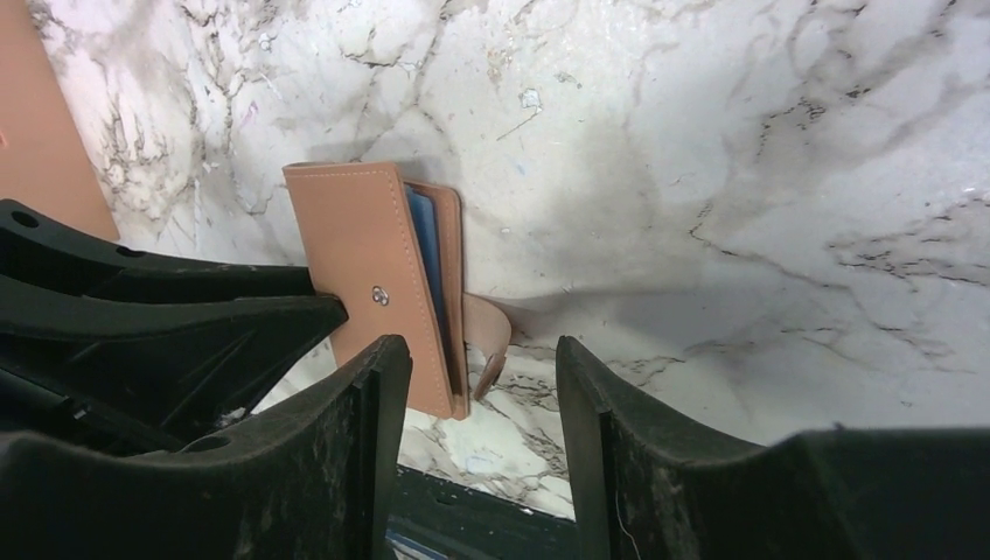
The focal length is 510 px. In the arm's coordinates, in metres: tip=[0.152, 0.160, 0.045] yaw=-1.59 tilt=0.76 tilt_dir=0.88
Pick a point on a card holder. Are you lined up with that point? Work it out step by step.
Card holder: at (348, 197)
Where the gripper would land if lowered vertically: (542, 304)
Offset right in the picture ≈ -0.073 m
Offset up in the picture ≈ 0.032 m
Picture right, in the arm's axes = (cos(yaw), sin(yaw)) = (cos(-1.59), sin(-1.59)) = (-0.019, -1.000)
Picture up, in the arm's axes = (-sin(yaw), cos(yaw)) = (1.000, -0.019)
Move = offset right × picture right + offset up × picture up = -0.073 × (-0.019, -1.000) + 0.032 × (1.000, -0.019) = (0.033, 0.072) m
Goal = tip + move = (0.152, 0.160) + (0.033, 0.072) = (0.185, 0.232) m
Distance to move = √(0.033² + 0.072²) = 0.079 m
Lined up (within 0.02 m)? 0.079 ≥ 0.02, so no
